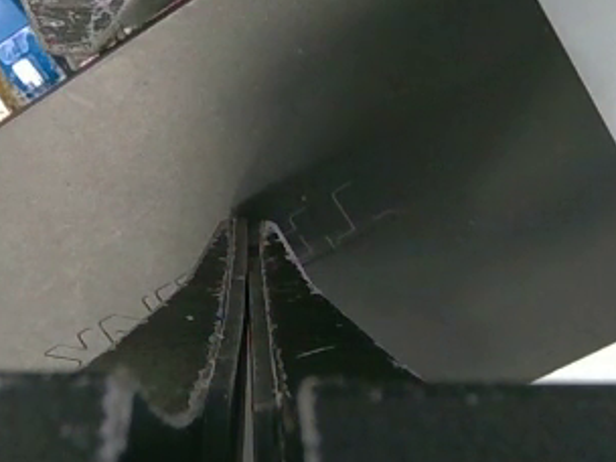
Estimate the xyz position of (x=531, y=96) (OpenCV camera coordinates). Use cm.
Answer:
(3.6, -2.2, 13.0)

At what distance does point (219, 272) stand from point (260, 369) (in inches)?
1.32

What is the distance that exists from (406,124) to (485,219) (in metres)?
0.02

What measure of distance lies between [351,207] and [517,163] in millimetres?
29

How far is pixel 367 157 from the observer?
0.13 meters

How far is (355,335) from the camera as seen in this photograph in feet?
0.31

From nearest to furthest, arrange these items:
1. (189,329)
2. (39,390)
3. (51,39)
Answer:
(39,390), (189,329), (51,39)

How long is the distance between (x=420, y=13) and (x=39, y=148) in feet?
0.22

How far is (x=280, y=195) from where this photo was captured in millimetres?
136

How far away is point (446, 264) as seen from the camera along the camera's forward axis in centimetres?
14.0

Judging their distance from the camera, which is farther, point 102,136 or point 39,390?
point 102,136

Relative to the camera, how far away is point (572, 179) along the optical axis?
0.444 feet

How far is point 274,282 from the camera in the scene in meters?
0.11

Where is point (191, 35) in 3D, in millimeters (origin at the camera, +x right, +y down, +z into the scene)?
(-19, -32, 125)

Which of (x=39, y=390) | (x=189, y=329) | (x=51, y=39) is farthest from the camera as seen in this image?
(x=51, y=39)

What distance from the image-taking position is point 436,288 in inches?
5.59

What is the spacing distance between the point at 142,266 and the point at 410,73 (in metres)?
0.06

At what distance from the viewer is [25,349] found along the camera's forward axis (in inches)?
5.89

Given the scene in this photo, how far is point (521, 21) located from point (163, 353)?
7.8 cm

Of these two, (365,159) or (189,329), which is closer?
(189,329)

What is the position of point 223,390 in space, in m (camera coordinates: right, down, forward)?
(-0.008, 0.015, 0.078)

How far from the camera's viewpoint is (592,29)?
0.15m

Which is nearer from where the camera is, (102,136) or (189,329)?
(189,329)
